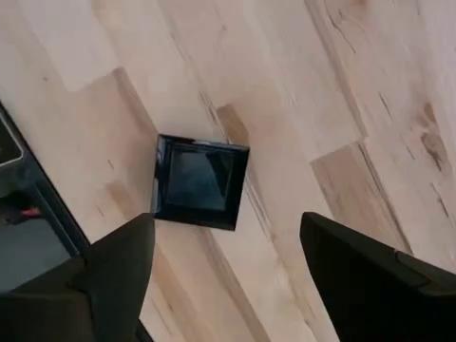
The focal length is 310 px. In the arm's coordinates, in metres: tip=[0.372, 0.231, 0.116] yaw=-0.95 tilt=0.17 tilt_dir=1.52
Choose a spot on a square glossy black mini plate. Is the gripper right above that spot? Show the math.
Square glossy black mini plate: at (201, 180)
Where the gripper would land: (240, 159)
Gap right in the image ≈ -0.027 m
Gap up in the image ≈ -0.017 m
Image right, in the arm's axes = (cos(yaw), sin(yaw)) = (cos(-0.95), sin(-0.95)) = (0.582, -0.813)
Image up, in the arm's axes = (-sin(yaw), cos(yaw)) = (0.813, 0.582)
Move = gap right × image right + gap up × image up = -0.027 × (0.582, -0.813) + (-0.017) × (0.813, 0.582) = (-0.030, 0.012) m
Target = tip + move = (0.372, 0.231) + (-0.030, 0.012) = (0.342, 0.243) m
Distance to move = √((-0.030)² + 0.012²) = 0.032 m
Lined up (within 0.02 m)? 0.032 ≥ 0.02, so no
